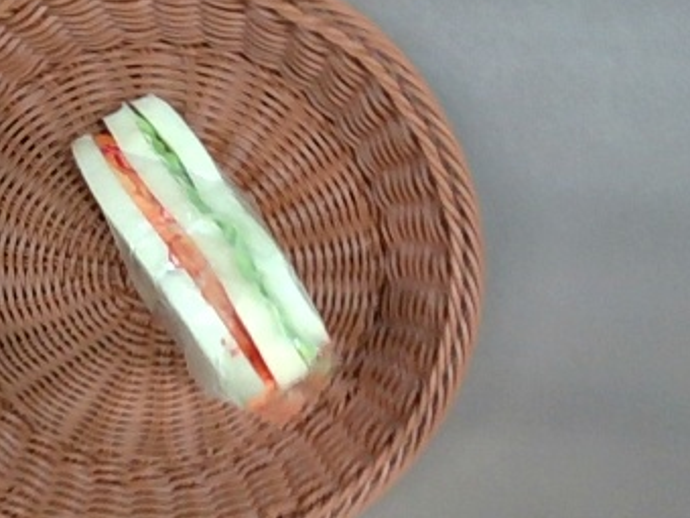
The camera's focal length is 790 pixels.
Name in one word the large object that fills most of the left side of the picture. Basket
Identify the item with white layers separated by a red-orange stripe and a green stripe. A wrapped sandwich
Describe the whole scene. A wrapped sandwich with white bread and red-orange and green layers of filling lies in a round, reddish-brown wicker basket. The basket rests on a plain grey surface and is partly cut off by the edge of the picture.
Can you tell me which is farther away, the spot at (51, 326) or the sandwich at (203, 277)? Reply in plain English. My answer is the spot at (51, 326).
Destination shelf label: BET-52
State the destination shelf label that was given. The destination shelf label is BET-52.
So how far away from us is the spot at (179, 191) in this picture? Reply in plain English. That's 321mm.
From where this photo was taken, how far away is the spot at (199, 512)? Reply in plain English. Close to 394mm.
